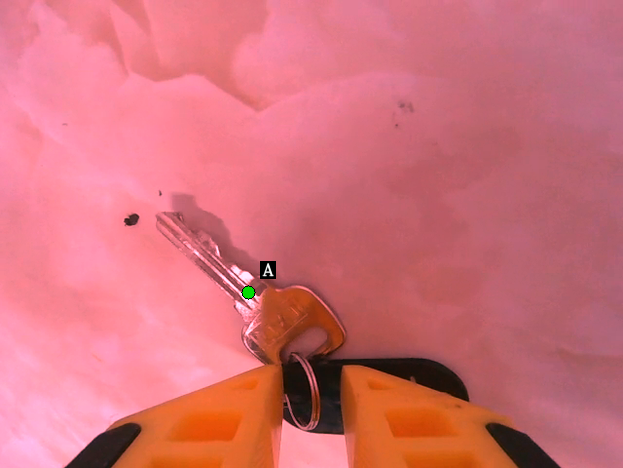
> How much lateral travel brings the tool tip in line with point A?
Laterally, point A lies away from the gripper tips by 1.6 cm to the left.
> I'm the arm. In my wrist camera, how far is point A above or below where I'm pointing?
To line the gripper up with point A in its own frame, it must move 1.9 cm up.
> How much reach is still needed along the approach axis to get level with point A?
Moving straight along its axis, the tool tip reaches the level of point A after 1.2 cm.
